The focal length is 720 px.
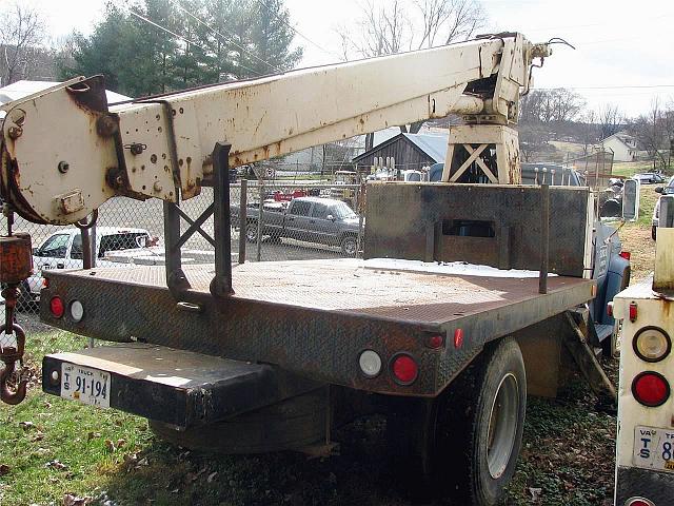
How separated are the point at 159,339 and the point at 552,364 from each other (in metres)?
3.06

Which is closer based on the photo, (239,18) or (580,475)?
(580,475)

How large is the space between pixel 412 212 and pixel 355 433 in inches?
83.2

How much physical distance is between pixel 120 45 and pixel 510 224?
114ft

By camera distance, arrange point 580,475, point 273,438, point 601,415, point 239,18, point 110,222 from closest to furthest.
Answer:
point 273,438, point 580,475, point 601,415, point 110,222, point 239,18

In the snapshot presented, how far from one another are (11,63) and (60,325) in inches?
2070

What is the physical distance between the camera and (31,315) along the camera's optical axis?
10.0 meters

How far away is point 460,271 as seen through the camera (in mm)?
5855

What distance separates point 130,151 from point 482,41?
3658mm

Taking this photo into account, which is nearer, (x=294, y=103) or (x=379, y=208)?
(x=294, y=103)

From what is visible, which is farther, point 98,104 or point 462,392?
point 462,392

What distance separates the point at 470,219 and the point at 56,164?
405 centimetres

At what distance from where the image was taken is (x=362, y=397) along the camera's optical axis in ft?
13.4

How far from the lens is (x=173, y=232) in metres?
3.77

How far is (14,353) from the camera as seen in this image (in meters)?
3.15

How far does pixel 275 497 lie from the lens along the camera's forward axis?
14.2 ft

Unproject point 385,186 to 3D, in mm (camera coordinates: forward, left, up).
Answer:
(6602, -447, 611)

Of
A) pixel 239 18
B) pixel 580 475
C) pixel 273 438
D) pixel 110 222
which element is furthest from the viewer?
pixel 239 18

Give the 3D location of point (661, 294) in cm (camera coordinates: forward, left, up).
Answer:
(321, -144, -18)

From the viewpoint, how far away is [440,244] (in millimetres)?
6332

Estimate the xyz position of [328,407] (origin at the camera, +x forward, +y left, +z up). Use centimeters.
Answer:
(385, 5, -82)

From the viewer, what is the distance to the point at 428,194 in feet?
20.9

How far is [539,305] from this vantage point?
4.42m
